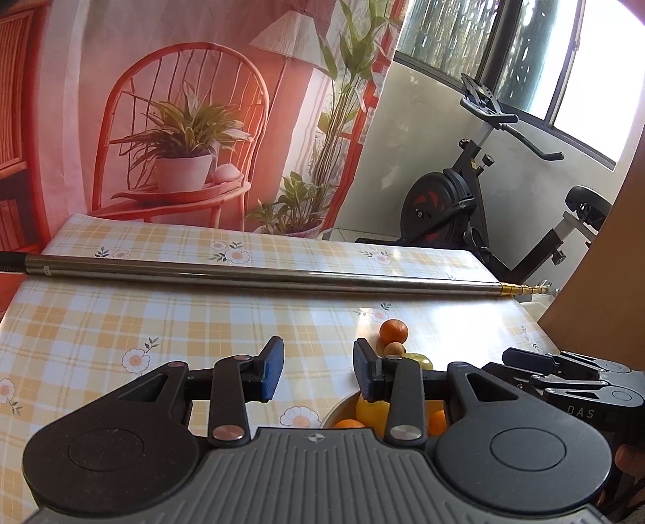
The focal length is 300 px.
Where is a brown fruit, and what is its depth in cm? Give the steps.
Position in the image: (393, 330)
Edges: (379, 333), (408, 330)
Apparent span = sqrt((408 - 379)^2 + (333 - 330)^2) = 29 px
Actual span ≈ 3.5 cm
Distance = focal length * actual span / apparent span = 300 * 3.5 / 29 = 36.2 cm
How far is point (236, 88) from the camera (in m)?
0.516
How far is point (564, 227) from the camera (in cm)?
69.0
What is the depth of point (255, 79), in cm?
53.2
